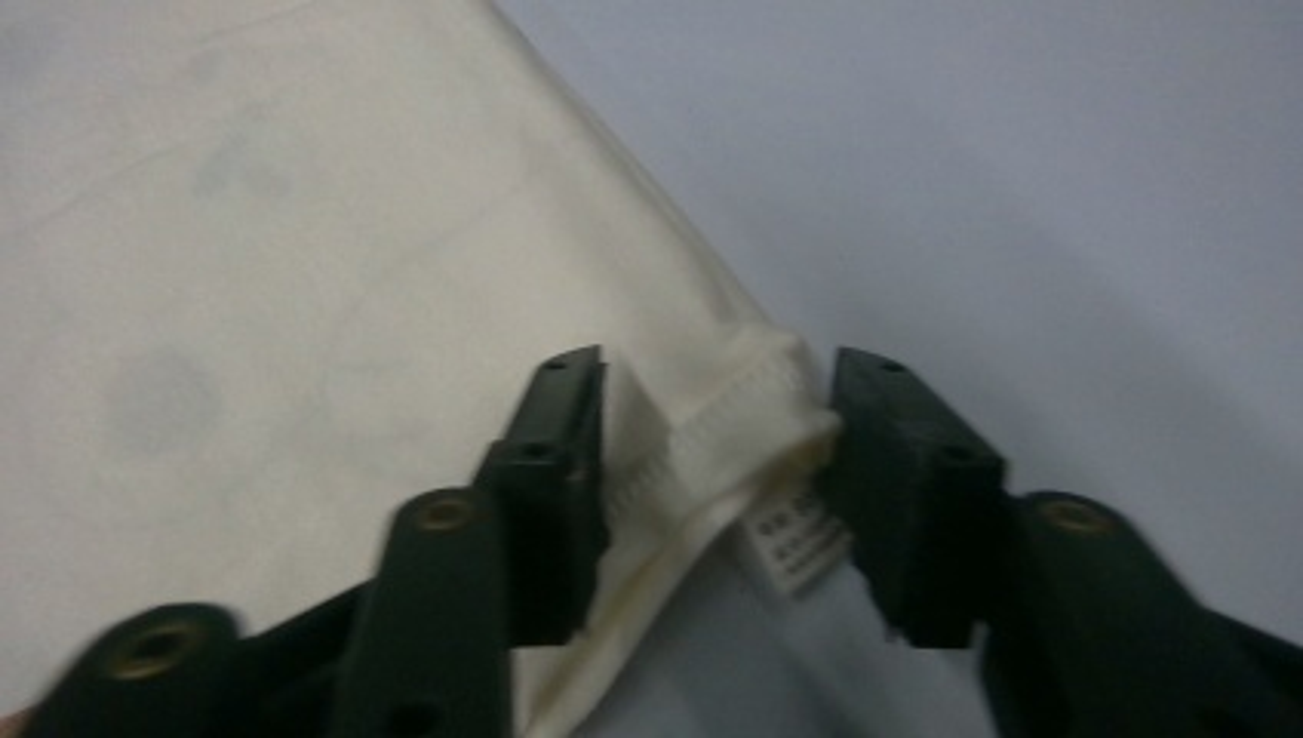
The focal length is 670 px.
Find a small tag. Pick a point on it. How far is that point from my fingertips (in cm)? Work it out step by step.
Where the fingertips would meet: at (703, 407), depth ≈ 11.2 cm
Small tag: at (797, 536), depth ≈ 8.5 cm
Ahead = object depth - fingertip depth = 8.5 - 11.2 = -2.7 cm
Right of the fingertips ≈ 1.0 cm
Down from the fingertips ≈ 1.5 cm
Straight-line distance = sqrt(ahead^2 + right^2 + down^2) = sqrt((-2.7)^2 + 1.0^2 + 1.5^2) = 3.2 cm
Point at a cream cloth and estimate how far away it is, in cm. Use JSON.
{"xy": [327, 219], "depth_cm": 13.4}
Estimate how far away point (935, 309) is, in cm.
11.6
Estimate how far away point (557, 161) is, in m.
0.135
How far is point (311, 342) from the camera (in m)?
0.124
